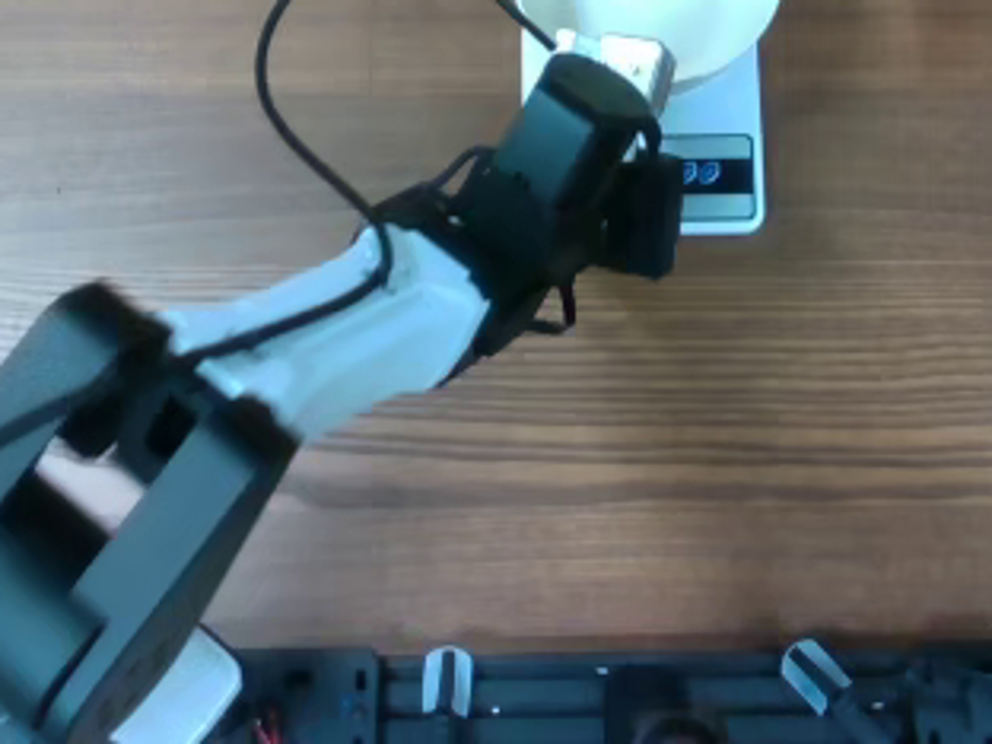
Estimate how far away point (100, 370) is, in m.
0.459
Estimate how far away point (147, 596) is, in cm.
44.2
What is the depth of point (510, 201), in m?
0.694
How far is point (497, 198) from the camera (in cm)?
69.6
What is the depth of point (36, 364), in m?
0.461
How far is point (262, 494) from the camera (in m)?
0.453
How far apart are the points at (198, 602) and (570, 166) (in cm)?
27.9
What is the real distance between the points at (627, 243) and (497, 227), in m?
0.128
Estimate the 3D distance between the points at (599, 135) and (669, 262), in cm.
14.0
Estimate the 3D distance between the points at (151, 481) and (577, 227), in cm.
30.3
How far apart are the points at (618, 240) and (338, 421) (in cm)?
26.6
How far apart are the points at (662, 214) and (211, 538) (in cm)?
39.5
